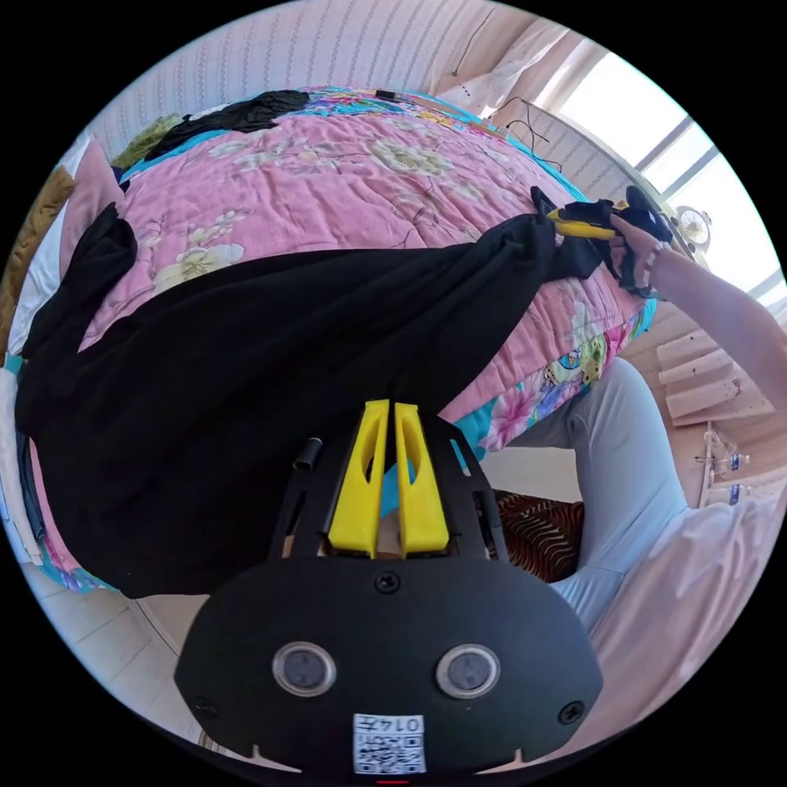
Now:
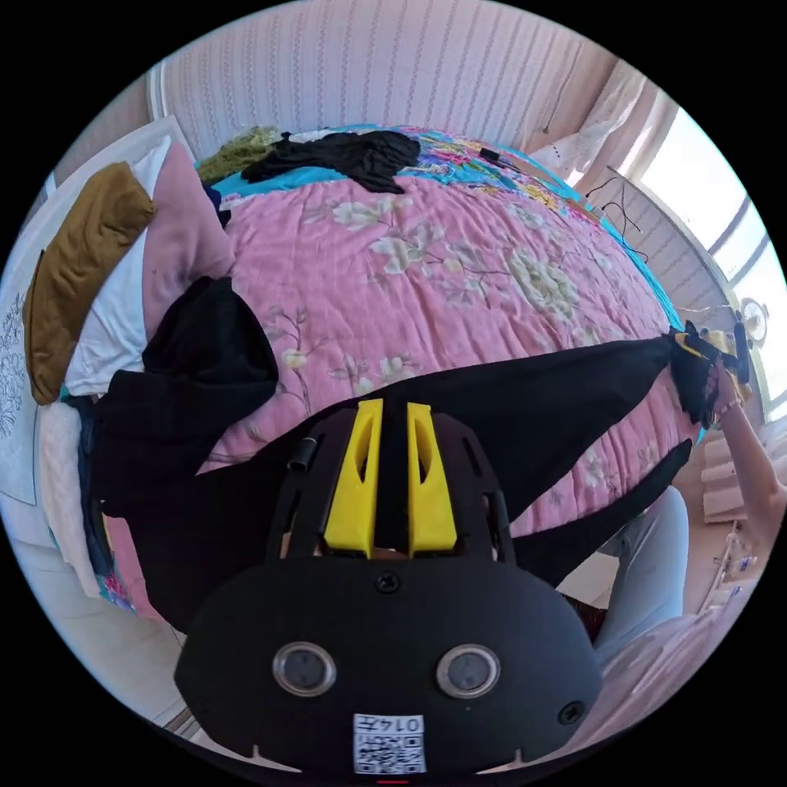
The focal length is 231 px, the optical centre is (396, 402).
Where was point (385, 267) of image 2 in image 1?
[242, 169]
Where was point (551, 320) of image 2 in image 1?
[412, 175]
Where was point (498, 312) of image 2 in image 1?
[349, 175]
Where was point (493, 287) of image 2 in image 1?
[348, 162]
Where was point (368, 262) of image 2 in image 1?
[228, 170]
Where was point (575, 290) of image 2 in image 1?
[449, 162]
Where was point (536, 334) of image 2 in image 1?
[392, 184]
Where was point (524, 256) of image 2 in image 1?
[390, 144]
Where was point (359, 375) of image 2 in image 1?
[197, 231]
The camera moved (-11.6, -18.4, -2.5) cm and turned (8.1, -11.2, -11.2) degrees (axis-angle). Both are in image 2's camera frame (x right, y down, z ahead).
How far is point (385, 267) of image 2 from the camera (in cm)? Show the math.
Same point in image 1: (242, 169)
Lens distortion: too large to triangulate
Depth by eye ~ 32.6 cm
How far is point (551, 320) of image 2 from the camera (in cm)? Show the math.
Same point in image 1: (412, 175)
Lens distortion: too large to triangulate
Depth by eye ~ 34.0 cm
